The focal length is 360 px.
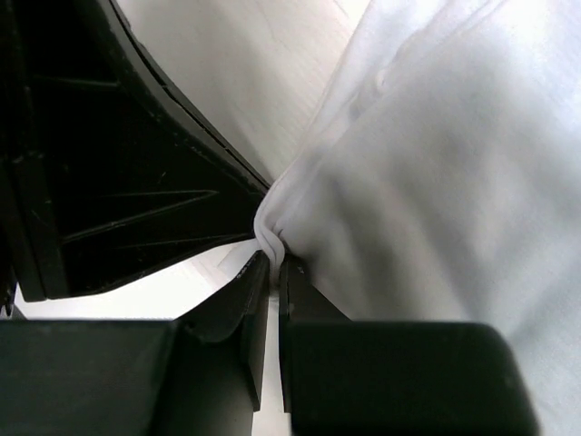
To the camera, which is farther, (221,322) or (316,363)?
(221,322)

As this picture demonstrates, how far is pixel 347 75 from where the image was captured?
4.46 inches

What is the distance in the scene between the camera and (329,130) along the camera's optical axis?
0.119 meters

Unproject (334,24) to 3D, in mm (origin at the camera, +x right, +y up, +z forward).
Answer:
(15, 69, 123)

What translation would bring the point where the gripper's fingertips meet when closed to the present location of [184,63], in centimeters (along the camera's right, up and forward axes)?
(-3.9, 8.5, 0.0)

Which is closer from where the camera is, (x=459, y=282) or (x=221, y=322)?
(x=221, y=322)

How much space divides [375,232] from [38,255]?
0.107 m

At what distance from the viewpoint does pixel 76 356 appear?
3.2cm

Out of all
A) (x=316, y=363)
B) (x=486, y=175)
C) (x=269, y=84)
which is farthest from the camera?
(x=269, y=84)

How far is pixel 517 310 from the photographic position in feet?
0.346

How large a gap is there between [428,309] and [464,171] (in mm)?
50

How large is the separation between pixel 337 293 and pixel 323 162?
0.051m

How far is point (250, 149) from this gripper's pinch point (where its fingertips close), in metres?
0.049

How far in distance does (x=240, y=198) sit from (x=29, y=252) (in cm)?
7.1

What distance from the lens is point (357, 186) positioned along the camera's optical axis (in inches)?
4.63

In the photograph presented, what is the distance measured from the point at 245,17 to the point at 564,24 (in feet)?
0.331

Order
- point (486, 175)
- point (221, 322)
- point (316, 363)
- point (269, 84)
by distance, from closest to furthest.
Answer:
point (316, 363) → point (221, 322) → point (486, 175) → point (269, 84)

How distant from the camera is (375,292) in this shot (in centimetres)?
13.1

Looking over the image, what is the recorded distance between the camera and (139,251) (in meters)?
0.130

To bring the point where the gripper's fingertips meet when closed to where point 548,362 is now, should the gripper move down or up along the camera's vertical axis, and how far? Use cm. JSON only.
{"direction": "down", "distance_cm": 2.5}

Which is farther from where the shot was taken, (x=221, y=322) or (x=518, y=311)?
(x=518, y=311)

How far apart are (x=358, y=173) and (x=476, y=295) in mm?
54

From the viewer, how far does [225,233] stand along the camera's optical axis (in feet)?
0.477

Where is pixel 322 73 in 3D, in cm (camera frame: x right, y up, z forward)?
(1.2, 5.4, 12.8)

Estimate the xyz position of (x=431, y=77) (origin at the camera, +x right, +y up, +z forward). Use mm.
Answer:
(40, 41, 100)

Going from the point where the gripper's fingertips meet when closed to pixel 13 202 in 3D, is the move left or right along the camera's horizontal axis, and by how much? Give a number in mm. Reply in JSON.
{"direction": "left", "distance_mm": 70}

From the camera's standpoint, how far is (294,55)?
0.130 meters
